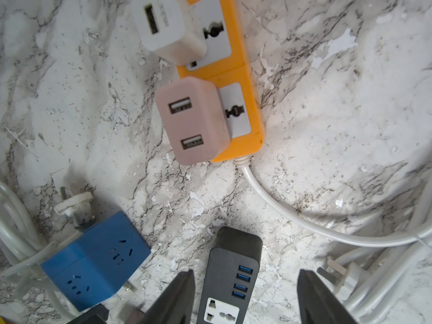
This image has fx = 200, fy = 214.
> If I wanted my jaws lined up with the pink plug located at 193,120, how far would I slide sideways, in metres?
0.025 to the left
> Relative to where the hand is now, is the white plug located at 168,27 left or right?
left
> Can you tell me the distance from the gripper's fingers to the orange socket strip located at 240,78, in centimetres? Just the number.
11.6
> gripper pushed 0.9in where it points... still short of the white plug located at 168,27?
Yes.
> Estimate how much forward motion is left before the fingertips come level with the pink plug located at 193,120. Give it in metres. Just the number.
0.039
